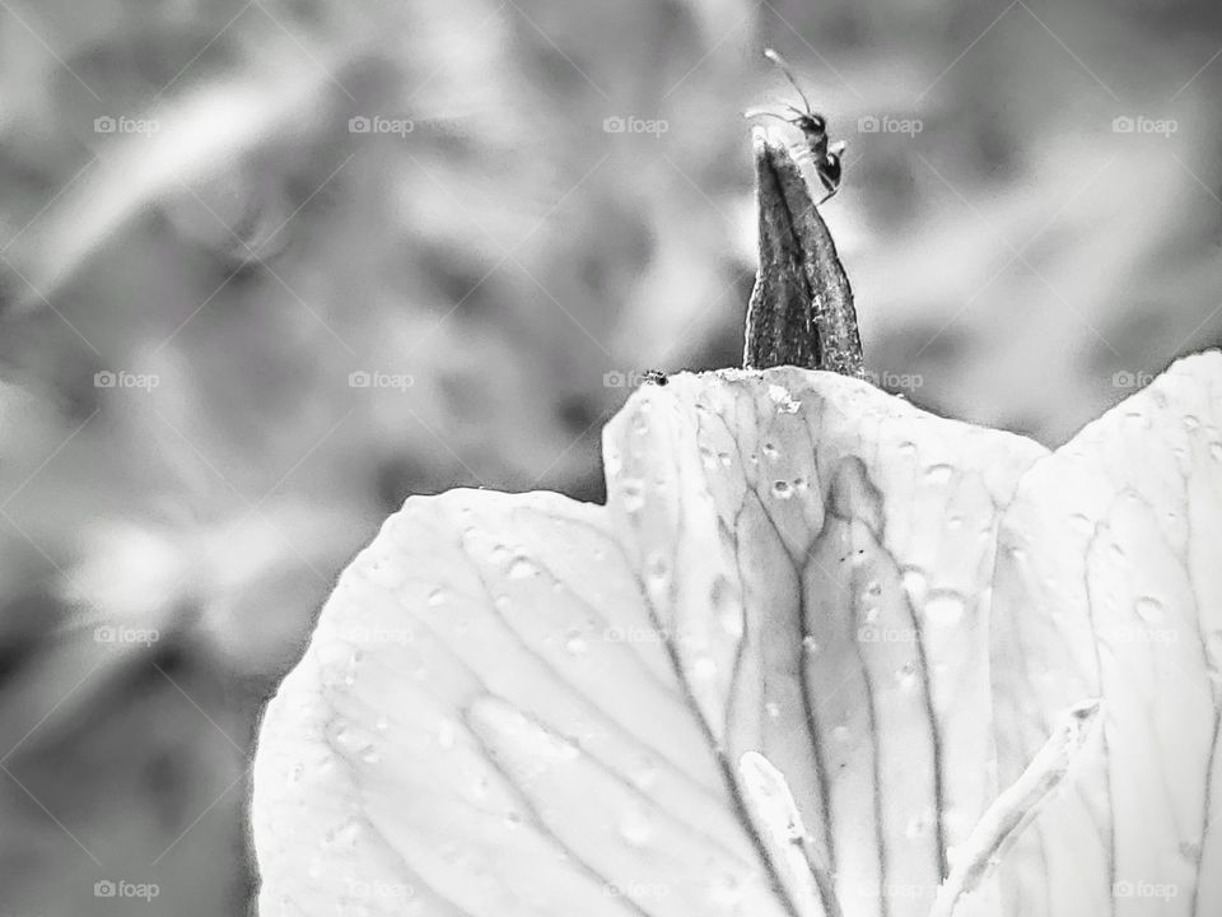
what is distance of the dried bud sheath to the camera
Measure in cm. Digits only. 8.8
